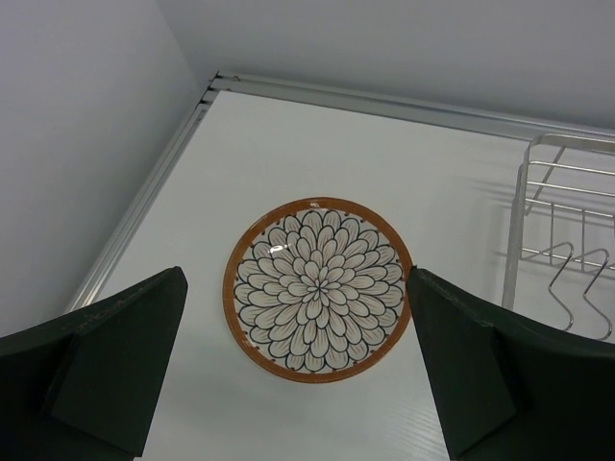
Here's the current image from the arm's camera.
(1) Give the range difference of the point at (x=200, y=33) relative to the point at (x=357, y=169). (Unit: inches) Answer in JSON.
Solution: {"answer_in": 4.3}
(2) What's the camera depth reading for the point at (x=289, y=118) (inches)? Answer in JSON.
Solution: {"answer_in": 22.1}
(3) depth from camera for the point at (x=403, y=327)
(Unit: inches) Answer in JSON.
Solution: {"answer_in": 14.4}
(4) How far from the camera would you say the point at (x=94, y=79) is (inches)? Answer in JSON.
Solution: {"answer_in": 20.7}
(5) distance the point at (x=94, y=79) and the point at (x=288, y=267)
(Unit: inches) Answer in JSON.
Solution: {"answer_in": 15.3}
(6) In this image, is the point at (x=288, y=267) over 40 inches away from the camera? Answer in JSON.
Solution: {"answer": false}
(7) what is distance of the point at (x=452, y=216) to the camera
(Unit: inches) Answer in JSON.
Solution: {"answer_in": 17.7}
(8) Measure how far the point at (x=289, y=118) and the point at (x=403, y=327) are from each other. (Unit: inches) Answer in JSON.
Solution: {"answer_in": 13.8}
